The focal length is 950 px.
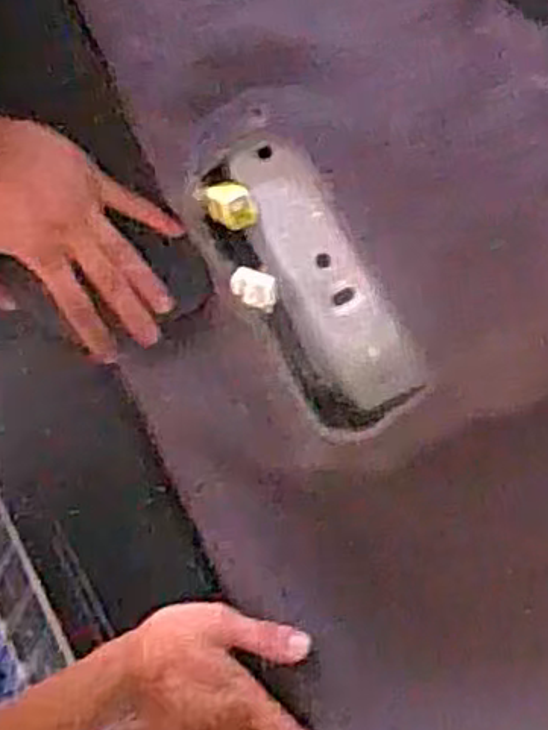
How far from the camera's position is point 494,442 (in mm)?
675

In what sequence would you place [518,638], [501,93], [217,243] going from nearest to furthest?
[501,93]
[217,243]
[518,638]

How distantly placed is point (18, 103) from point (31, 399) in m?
0.221

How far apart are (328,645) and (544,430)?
212 millimetres

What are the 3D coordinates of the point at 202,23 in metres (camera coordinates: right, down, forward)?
(-0.044, -0.204, 0.554)

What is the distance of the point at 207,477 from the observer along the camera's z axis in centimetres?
73.5

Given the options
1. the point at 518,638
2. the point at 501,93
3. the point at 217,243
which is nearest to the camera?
the point at 501,93

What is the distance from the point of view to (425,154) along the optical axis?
543mm

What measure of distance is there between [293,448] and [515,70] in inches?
12.56

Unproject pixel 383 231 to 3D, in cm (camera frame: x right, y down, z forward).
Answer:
(6.4, -7.9, 55.6)

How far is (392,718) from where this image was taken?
0.693 meters

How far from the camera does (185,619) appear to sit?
27.25 inches

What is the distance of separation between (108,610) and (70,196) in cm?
30.5

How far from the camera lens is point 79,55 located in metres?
0.605

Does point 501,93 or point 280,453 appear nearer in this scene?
point 501,93

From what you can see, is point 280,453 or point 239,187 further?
point 280,453

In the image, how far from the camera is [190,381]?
0.722 meters

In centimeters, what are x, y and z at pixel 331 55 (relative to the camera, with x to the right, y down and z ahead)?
(3.3, -18.4, 54.6)

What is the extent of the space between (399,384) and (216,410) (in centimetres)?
17.5

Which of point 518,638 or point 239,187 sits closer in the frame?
point 239,187

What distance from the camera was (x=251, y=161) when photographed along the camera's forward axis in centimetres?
57.0

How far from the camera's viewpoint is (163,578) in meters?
0.746

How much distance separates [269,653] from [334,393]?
181 millimetres
